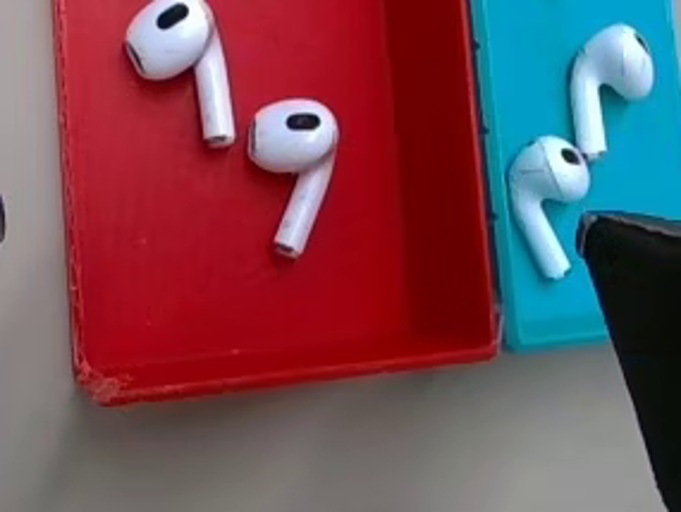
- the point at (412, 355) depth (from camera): 6.6 in
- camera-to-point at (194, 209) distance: 7.1 in
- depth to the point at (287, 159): 7.1 in
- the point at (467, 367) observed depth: 8.0 in
